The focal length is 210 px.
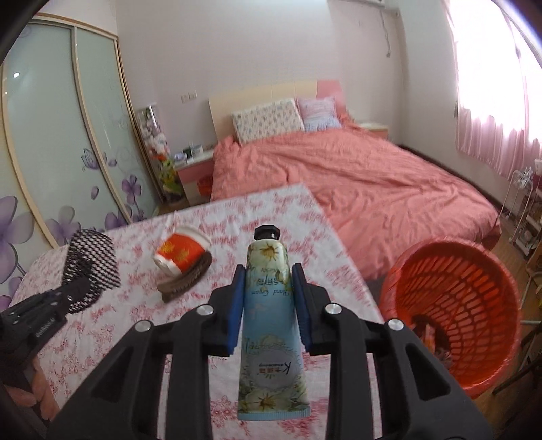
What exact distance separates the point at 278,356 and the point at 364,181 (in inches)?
42.56

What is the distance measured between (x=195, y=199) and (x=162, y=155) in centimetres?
61.3

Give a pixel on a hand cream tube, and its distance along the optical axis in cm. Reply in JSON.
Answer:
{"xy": [269, 305], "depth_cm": 9.9}

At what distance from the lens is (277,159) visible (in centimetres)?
145.5

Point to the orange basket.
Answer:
[454,305]

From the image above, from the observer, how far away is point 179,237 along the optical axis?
335 millimetres

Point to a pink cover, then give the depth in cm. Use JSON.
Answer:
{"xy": [356, 183], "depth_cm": 100.6}

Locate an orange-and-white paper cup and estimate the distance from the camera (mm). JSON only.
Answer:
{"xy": [181, 252], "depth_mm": 311}

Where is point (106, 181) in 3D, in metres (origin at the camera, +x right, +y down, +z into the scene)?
(-1.346, -0.330, 1.301)

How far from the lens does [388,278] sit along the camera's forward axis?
257mm

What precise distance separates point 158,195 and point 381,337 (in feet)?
8.681

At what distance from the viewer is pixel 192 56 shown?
5.172ft

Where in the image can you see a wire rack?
[525, 210]

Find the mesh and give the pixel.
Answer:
(91,261)

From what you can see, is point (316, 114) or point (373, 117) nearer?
point (316, 114)

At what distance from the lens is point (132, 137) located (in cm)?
178.4

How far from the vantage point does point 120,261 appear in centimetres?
36.5

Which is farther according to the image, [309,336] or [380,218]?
[380,218]

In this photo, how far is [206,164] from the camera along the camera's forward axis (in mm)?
1896

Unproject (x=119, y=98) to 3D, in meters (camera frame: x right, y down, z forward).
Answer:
(-1.571, -1.280, 1.455)

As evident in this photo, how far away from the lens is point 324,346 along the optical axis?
0.066 metres

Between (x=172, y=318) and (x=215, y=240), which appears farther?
(x=215, y=240)

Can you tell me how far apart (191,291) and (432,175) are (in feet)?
4.342
